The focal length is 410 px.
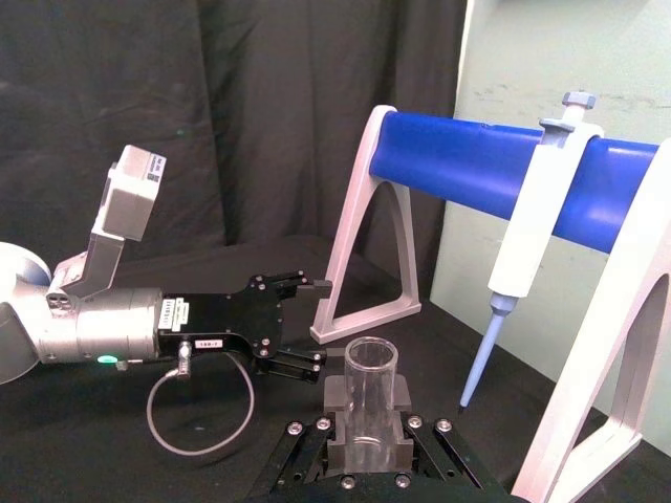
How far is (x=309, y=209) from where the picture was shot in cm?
85.6

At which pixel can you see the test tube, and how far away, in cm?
[371,391], 13.3 cm

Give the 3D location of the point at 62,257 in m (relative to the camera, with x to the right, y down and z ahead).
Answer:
(-0.448, 0.008, 0.673)

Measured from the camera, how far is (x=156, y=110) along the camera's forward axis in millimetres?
642

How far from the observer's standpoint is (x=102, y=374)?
44.4 centimetres

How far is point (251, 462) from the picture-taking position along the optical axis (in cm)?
35.0

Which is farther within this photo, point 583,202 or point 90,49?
point 90,49

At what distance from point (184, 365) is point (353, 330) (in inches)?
10.48

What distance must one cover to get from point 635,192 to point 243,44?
627mm

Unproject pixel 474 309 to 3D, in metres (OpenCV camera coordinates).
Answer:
(0.320, 0.131, 0.944)

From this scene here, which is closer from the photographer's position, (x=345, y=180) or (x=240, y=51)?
(x=240, y=51)

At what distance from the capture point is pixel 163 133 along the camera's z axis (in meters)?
0.66

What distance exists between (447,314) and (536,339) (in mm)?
344

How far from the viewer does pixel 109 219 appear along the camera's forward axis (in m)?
0.23

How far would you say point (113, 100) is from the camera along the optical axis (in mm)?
611

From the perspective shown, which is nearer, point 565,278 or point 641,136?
point 641,136

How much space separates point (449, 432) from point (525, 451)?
298 mm

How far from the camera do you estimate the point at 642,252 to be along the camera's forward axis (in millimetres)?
238
